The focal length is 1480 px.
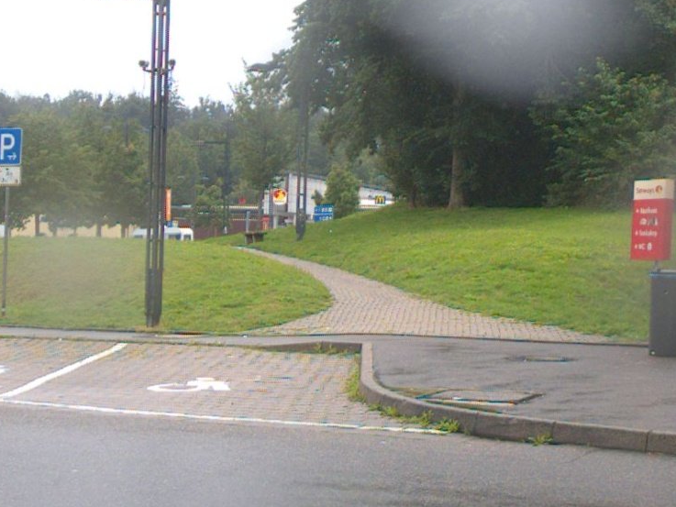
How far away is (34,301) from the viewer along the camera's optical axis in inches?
1069

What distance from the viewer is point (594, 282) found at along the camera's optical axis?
2820 centimetres

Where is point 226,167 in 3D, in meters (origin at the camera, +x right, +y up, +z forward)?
(-5.68, 4.18, 74.99)

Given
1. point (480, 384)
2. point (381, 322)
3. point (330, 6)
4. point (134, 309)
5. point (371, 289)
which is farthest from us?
point (330, 6)

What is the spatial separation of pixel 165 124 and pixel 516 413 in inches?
493

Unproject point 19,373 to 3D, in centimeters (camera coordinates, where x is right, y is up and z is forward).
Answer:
(-370, -133, 1711)

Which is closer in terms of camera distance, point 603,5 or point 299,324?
point 299,324

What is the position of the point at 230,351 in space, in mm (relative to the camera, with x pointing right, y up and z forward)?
(-1399, -1214, 19205)

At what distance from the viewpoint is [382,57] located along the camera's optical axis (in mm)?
47006

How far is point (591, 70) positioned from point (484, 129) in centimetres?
369

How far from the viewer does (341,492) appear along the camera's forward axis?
8879 mm

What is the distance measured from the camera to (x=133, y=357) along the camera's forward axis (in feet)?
61.5

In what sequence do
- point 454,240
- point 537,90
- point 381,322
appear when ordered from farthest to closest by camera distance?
point 537,90
point 454,240
point 381,322

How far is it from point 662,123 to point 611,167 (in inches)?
181

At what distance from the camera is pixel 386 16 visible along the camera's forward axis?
41.7 m

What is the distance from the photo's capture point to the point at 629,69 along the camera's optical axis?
4369 centimetres

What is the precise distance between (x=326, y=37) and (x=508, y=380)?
101ft

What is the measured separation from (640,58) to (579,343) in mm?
25781

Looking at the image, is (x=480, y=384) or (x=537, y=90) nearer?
(x=480, y=384)

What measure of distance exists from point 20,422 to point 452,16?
100 feet

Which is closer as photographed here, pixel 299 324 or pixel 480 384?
pixel 480 384

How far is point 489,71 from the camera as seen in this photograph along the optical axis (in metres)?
50.5

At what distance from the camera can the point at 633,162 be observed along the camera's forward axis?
40.6 metres
